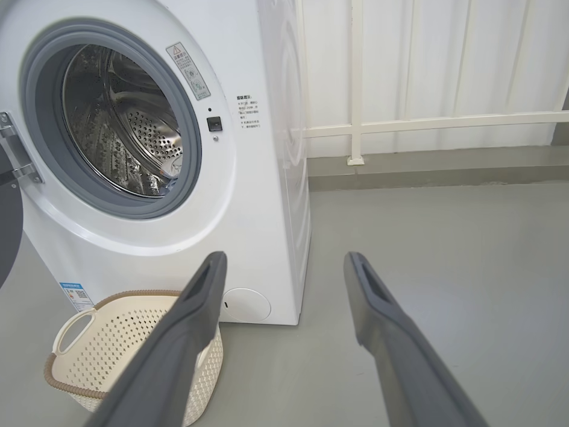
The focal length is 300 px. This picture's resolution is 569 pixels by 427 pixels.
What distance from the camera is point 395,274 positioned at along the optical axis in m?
0.787

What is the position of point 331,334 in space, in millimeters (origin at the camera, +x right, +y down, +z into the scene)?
(100, 260, 640)

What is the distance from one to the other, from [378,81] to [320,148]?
0.345 metres

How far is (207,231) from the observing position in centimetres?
54.9

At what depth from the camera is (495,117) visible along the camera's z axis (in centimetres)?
113.8

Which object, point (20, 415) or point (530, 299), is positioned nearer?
point (20, 415)

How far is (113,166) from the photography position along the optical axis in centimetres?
73.8

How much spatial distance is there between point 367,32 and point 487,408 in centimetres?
114.0

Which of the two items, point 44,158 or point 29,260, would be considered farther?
point 29,260

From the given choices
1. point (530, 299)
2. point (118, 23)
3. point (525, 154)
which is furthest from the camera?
point (525, 154)

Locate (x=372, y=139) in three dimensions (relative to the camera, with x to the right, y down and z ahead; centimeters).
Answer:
(39.0, -32.5, 131.8)

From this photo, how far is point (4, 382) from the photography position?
0.614 meters

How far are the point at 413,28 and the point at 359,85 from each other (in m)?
0.257

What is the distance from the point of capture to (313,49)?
3.621 ft

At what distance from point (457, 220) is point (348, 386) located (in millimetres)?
697

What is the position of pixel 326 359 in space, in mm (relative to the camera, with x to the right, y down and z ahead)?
(84, 289, 589)

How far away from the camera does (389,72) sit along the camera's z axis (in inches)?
44.44

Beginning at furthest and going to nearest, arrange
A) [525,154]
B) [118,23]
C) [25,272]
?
[525,154] → [25,272] → [118,23]

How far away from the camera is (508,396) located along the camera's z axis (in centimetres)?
48.9

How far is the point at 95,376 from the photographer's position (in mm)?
569

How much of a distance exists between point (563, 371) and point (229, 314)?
0.630 metres

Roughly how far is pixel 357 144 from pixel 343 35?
0.402 metres

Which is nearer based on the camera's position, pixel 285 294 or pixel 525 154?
pixel 285 294
